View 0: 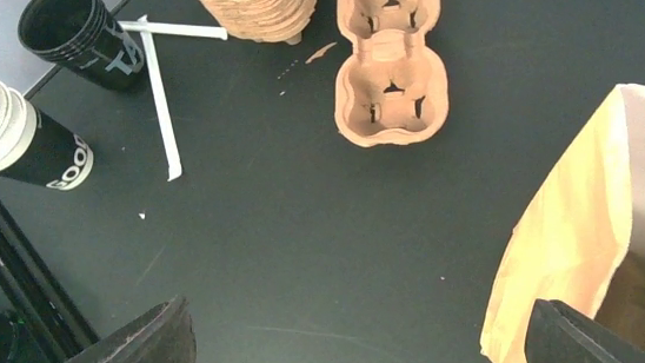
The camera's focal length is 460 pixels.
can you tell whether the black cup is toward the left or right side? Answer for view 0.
left

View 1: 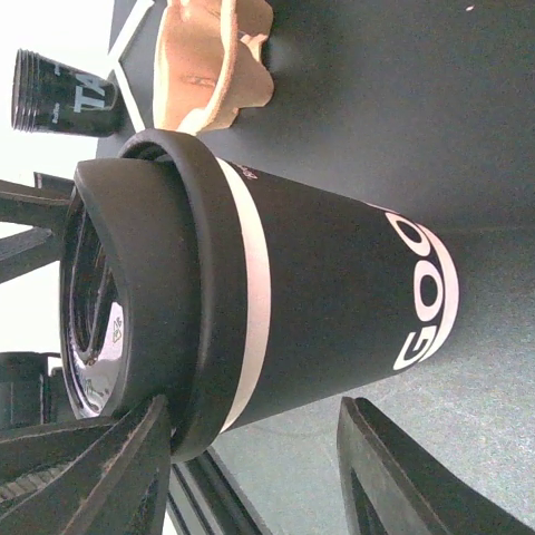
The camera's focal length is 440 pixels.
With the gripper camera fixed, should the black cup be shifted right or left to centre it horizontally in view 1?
right

